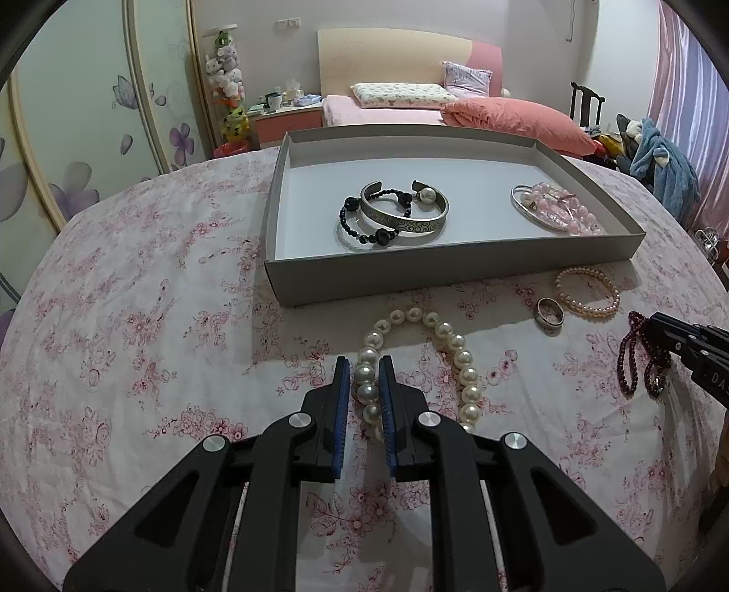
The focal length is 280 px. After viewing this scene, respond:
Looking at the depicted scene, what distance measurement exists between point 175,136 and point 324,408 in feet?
5.76

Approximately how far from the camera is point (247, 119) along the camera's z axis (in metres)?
1.50

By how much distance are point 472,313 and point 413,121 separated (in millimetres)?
1466

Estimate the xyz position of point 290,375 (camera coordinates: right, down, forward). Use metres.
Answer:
(-0.034, 0.037, 0.126)

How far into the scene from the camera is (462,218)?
203 millimetres

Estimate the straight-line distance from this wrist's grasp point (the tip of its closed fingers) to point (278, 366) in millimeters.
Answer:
41

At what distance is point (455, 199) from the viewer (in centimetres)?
22.1

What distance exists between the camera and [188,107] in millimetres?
1243

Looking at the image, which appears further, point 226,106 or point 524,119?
point 226,106

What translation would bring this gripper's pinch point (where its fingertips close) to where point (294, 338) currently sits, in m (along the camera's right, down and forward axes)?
(-0.035, -0.013, 0.008)

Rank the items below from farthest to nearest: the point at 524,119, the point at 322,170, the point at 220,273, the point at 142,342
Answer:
1. the point at 524,119
2. the point at 322,170
3. the point at 220,273
4. the point at 142,342

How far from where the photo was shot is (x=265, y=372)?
0.414ft

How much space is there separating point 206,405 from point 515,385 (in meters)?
0.15

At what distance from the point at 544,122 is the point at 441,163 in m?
1.16

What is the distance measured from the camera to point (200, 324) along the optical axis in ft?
0.47

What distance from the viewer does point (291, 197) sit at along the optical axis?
0.724 ft

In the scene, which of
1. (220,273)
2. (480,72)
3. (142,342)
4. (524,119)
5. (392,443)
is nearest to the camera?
(392,443)

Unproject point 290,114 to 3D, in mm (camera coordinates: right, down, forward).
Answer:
(-468, -1150, 1477)

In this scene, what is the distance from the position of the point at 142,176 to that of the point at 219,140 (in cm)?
98.0

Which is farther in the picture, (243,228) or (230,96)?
(230,96)

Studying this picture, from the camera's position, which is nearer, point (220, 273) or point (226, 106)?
point (220, 273)

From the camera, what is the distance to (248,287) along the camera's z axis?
0.16 m

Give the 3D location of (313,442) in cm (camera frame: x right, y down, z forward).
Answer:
(-1.4, 4.0, 6.9)

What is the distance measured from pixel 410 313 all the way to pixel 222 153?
1916 millimetres

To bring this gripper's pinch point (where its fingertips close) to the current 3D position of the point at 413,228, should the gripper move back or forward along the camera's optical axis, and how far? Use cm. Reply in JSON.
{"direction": "forward", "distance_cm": 5.2}

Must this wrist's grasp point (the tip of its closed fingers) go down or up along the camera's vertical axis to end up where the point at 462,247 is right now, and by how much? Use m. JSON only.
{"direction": "up", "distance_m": 0.059}

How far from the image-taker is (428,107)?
143.4 centimetres
